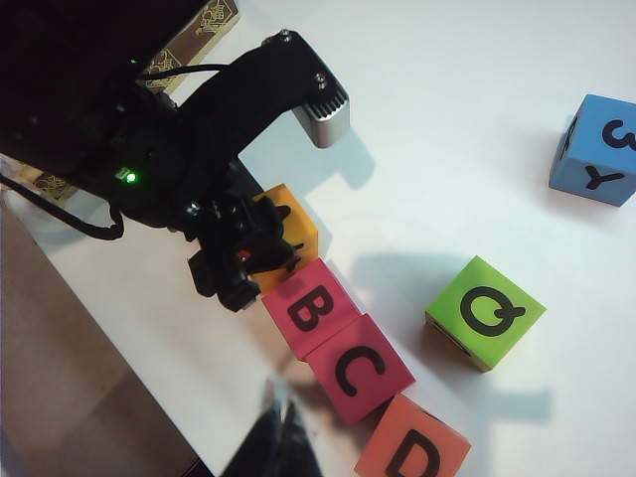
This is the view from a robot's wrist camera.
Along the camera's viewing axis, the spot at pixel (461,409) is 0.310 metres out.
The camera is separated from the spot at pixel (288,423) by 0.087 metres.
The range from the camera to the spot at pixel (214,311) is 0.372 metres.
